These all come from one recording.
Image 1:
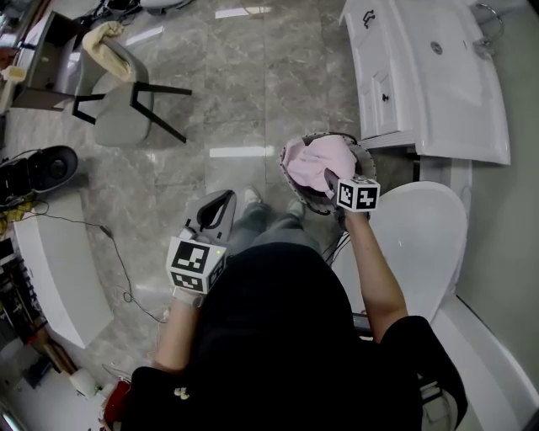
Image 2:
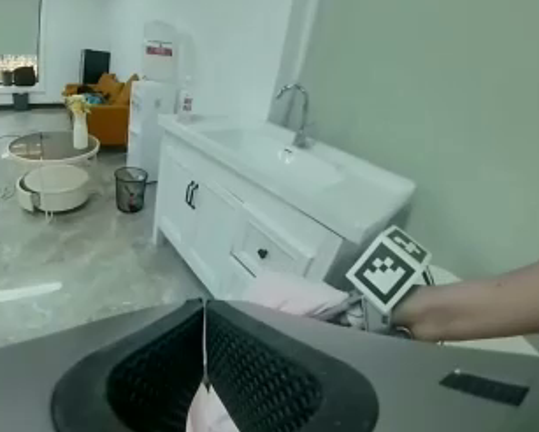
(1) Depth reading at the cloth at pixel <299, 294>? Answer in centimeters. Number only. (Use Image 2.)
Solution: 40
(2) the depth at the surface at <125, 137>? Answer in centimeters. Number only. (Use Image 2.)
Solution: 238
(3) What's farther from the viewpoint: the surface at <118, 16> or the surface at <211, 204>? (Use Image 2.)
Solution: surface at <118, 16>
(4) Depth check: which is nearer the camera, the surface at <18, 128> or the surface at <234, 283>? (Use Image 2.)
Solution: surface at <234, 283>
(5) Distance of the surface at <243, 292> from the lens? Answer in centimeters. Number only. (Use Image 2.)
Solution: 102
